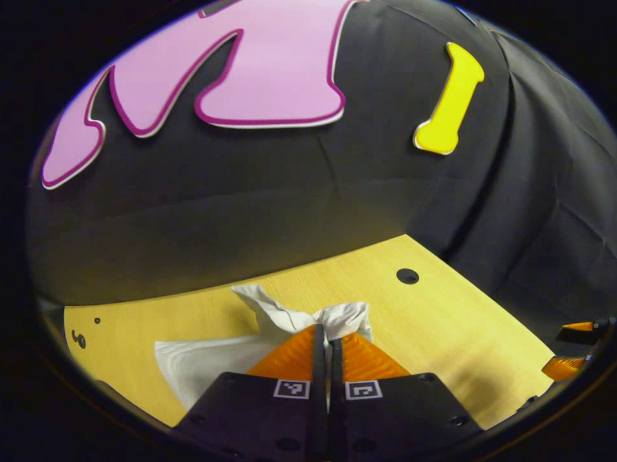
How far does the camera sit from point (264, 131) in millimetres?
176

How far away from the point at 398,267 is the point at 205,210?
0.41 meters

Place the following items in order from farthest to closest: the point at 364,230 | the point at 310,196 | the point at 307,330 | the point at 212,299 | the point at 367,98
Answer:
the point at 364,230
the point at 212,299
the point at 310,196
the point at 367,98
the point at 307,330

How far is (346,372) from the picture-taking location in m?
0.07

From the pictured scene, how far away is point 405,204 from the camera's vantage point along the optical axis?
40.9 cm

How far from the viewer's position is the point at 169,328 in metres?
0.27

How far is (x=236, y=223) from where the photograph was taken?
0.816 feet

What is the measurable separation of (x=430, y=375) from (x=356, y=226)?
0.35 metres

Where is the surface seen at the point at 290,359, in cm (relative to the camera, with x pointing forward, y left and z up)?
(8.8, 1.1, -7.6)

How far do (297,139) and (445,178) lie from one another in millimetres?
399

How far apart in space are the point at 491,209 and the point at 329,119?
630 mm

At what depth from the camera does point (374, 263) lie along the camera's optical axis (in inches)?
17.59

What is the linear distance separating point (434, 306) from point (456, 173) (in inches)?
14.69

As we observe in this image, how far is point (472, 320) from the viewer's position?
290 mm

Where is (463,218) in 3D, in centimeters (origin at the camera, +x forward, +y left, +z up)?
(55.2, -51.9, 5.2)

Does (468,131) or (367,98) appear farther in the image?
(468,131)

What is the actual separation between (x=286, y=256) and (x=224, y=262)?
115 mm

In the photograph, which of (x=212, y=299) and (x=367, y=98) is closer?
(x=367, y=98)

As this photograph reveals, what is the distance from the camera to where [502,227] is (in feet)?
1.47

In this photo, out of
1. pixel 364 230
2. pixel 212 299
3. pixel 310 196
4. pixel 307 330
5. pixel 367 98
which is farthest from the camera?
pixel 364 230

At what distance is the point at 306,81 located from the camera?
14.5cm

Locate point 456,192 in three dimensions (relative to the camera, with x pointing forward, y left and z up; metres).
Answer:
(0.478, -0.425, 0.132)
